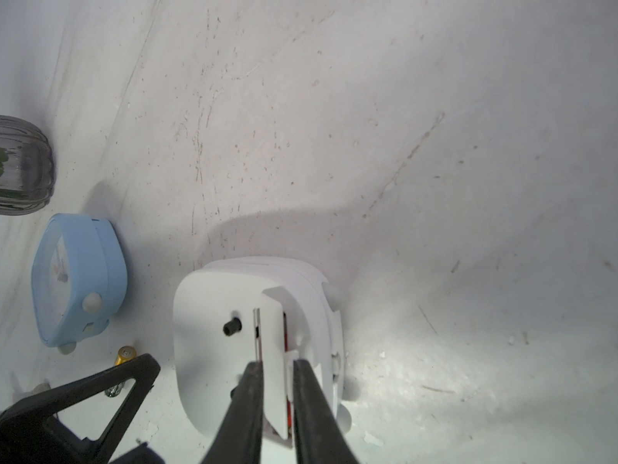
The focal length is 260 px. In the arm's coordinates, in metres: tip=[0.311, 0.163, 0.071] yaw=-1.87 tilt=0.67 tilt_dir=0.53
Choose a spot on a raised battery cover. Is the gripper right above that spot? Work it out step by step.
Raised battery cover: at (272, 333)
Where the gripper would land: (298, 352)
Offset right in the image: about -0.012 m
Offset up in the image: about 0.006 m
Image right, in the arm's axes = (cos(yaw), sin(yaw)) = (cos(-1.87), sin(-1.87)) = (-0.295, -0.956)
Image up, in the arm's axes = (-sin(yaw), cos(yaw)) = (0.956, -0.295)
Move = offset right * image right + offset up * image up = -0.012 * (-0.295, -0.956) + 0.006 * (0.956, -0.295) = (0.009, 0.010) m
New position = tip + move = (0.311, 0.163) + (0.009, 0.010) = (0.320, 0.173) m
Length of the move = sqrt(0.009^2 + 0.010^2) = 0.013 m
Lined up (within 0.02 m)? 0.013 < 0.02, so yes
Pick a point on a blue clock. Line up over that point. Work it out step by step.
Blue clock: at (78, 277)
Where the gripper would land: (298, 352)
Offset right in the image: about -0.174 m
Offset up in the image: about 0.011 m
Image right, in the arm's axes = (cos(yaw), sin(yaw)) = (cos(-1.87), sin(-1.87)) = (-0.295, -0.956)
Image up, in the arm's axes = (-sin(yaw), cos(yaw)) = (0.956, -0.295)
Move = offset right * image right + offset up * image up = -0.174 * (-0.295, -0.956) + 0.011 * (0.956, -0.295) = (0.062, 0.163) m
New position = tip + move = (0.311, 0.163) + (0.062, 0.163) = (0.373, 0.326) m
Length of the move = sqrt(0.062^2 + 0.163^2) = 0.174 m
Lined up to begin with (within 0.02 m)? 0.174 >= 0.02, so no
